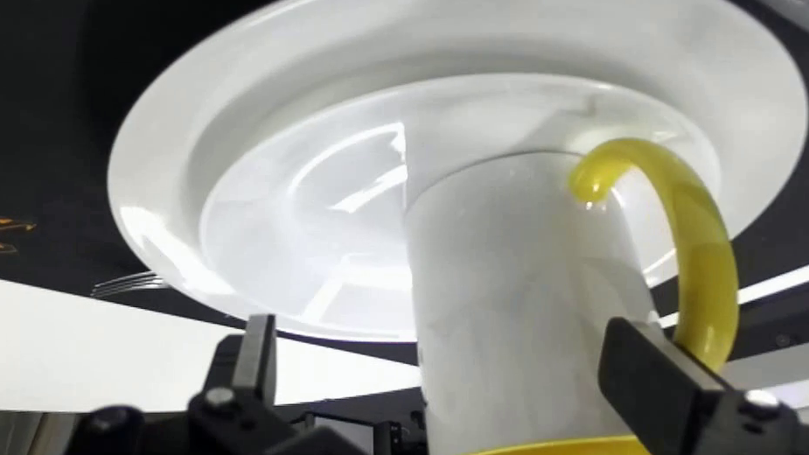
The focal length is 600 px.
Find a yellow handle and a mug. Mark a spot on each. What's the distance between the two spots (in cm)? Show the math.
Yellow handle: at (710, 288), depth ≈ 14.2 cm
Mug: at (524, 262), depth ≈ 18.7 cm
Offset in the image plane ≈ 2.9 cm
Depth offset = 18.7 - 14.2 = 4.5 cm
Distance = √(offset in the image plane² + depth offset²) = √(2.9² + 4.5²) = 5.4 cm
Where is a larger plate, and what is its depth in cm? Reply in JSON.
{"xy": [602, 21], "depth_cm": 14.5}
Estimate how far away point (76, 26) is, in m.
0.177
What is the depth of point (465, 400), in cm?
18.5
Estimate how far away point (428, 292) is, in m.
0.207
